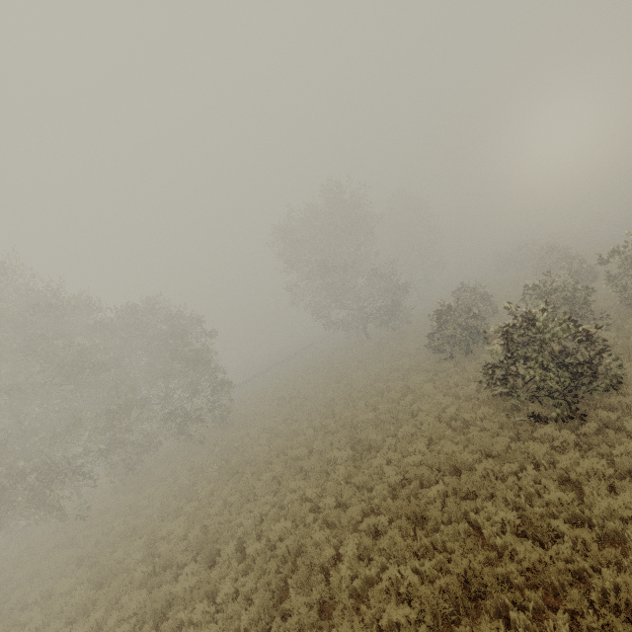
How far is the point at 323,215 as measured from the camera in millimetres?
31500

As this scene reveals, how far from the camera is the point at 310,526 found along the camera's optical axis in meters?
9.65

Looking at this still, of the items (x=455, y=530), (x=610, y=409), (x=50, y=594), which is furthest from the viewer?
(x=50, y=594)

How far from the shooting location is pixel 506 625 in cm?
557

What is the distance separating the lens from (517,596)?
5.66 m

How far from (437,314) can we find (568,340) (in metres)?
6.10

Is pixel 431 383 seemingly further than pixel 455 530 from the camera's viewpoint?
Yes

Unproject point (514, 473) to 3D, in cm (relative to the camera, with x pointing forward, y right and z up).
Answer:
(862, 543, -430)

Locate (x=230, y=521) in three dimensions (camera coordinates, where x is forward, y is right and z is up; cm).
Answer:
(1218, -329, -794)

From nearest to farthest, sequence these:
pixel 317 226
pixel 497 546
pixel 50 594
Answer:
pixel 497 546 → pixel 50 594 → pixel 317 226

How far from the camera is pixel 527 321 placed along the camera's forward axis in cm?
976

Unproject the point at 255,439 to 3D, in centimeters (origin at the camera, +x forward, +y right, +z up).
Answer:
(1966, -378, -771)

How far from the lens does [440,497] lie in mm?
8820

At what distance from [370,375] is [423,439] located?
10469 millimetres

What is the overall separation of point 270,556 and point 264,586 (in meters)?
1.05

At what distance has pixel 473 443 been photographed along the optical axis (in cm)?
1055

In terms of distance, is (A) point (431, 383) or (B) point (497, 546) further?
(A) point (431, 383)

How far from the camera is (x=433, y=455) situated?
10656mm

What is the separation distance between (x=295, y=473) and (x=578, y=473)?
1021cm

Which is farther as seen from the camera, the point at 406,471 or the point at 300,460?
the point at 300,460
